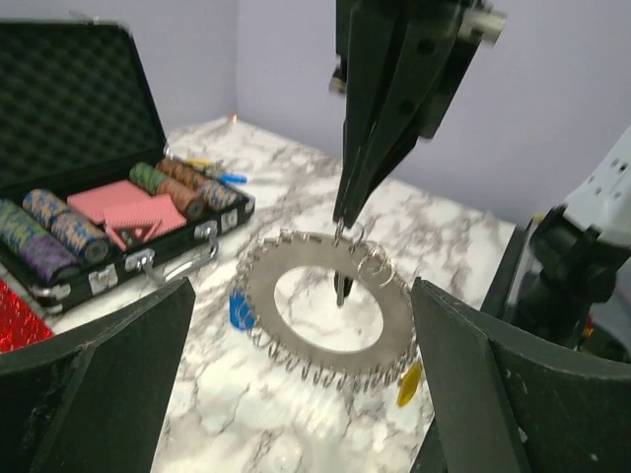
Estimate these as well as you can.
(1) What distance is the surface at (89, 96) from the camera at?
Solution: 22.7 inches
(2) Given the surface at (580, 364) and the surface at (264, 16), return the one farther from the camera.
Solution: the surface at (264, 16)
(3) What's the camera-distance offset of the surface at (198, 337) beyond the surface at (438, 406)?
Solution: 11.2 inches
